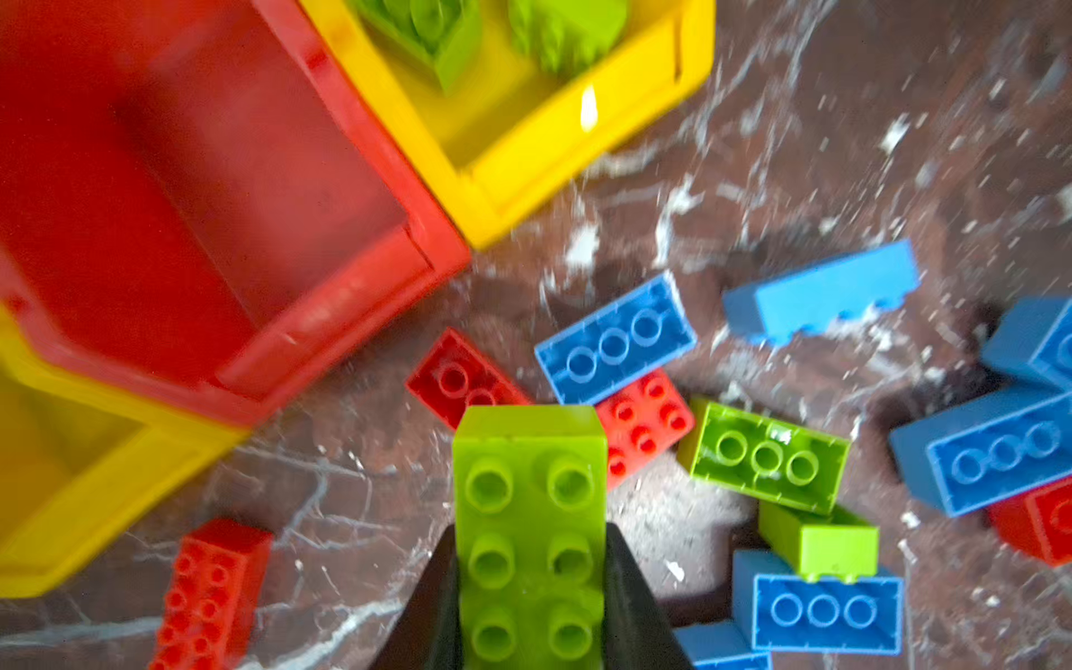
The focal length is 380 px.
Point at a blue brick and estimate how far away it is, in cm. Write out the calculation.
Location: (638, 333)
Endpoints: (550, 382), (682, 308)
Size in pixels = √((682 − 550)² + (382 − 308)²) = 151 px
True size ≈ 6.5 cm
Depth = focal length × true size / size in pixels = 380 × 6.5 / 151 = 16.4 cm
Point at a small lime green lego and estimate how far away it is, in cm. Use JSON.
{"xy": [828, 545], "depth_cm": 15.7}
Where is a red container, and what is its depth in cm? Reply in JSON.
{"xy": [225, 226], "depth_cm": 18.7}
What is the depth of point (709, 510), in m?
0.189
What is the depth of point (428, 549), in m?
0.192
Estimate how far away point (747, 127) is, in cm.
18.2
